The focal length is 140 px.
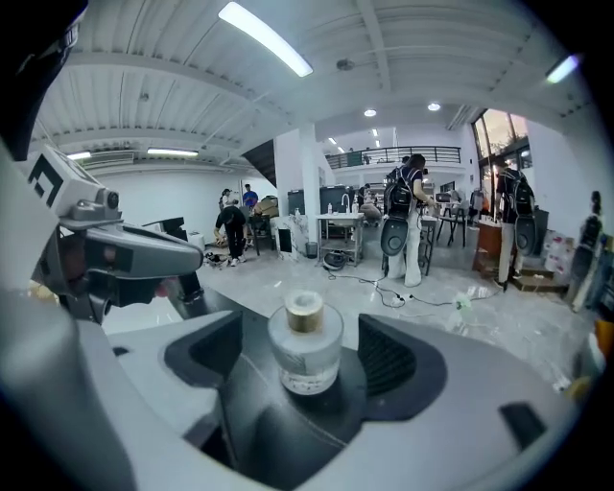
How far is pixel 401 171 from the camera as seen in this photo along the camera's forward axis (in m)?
1.27

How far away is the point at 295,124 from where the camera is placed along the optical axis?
88.87 inches

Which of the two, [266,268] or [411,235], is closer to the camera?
[411,235]

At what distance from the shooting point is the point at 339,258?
2229 millimetres

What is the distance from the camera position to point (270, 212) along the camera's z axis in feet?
11.07

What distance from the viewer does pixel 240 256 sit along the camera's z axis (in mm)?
2727

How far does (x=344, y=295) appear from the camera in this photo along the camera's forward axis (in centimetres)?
147.5

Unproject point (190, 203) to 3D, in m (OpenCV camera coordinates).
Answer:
(-3.203, -1.187, 3.586)

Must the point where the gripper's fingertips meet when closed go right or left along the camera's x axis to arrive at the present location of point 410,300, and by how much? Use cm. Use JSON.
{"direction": "right", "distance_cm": 108.6}

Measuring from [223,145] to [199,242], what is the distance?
2.67 meters

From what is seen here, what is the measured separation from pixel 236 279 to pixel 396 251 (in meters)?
2.17

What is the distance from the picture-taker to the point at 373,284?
1.60 meters

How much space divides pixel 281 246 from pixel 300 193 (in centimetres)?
115.0

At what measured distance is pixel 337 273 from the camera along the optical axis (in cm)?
197.4

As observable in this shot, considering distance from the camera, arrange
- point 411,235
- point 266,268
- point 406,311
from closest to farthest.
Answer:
point 406,311
point 411,235
point 266,268

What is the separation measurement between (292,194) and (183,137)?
2.61 meters

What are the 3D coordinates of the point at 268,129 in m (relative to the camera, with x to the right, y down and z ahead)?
(-0.656, -2.372, 2.517)

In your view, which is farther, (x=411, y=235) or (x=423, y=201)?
(x=411, y=235)

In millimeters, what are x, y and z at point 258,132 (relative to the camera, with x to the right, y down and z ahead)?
(-893, -2418, 2629)

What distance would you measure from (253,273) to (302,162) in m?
2.12

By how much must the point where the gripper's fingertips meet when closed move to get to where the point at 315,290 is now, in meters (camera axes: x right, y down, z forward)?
(0.185, 0.485, 1.540)

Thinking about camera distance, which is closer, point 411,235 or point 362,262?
point 411,235

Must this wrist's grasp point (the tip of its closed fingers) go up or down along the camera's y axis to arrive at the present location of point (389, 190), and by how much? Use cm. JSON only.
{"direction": "up", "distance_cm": 65.6}

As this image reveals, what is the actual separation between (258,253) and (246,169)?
128.04 inches

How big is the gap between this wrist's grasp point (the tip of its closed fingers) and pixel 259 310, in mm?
1459

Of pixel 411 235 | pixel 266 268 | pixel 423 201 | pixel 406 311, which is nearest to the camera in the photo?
pixel 406 311

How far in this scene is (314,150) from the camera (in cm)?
233.9
